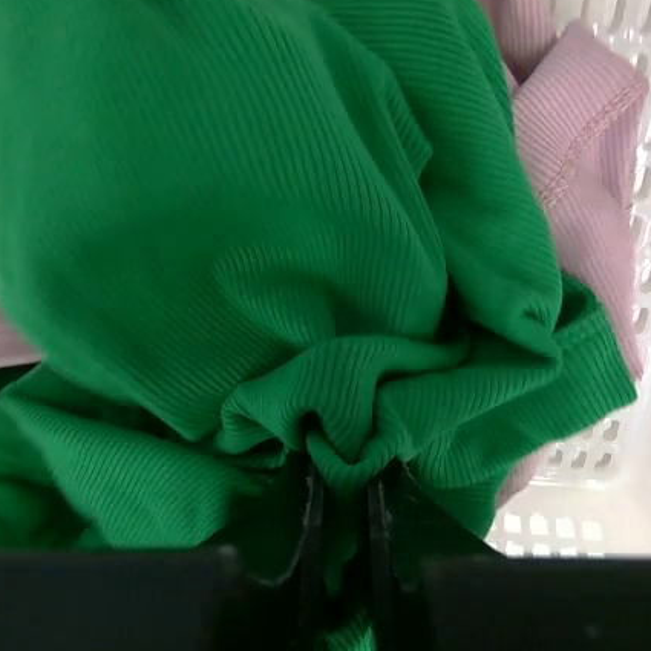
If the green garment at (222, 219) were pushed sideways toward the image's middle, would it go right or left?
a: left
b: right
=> b
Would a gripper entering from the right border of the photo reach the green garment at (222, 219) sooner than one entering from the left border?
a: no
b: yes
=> a
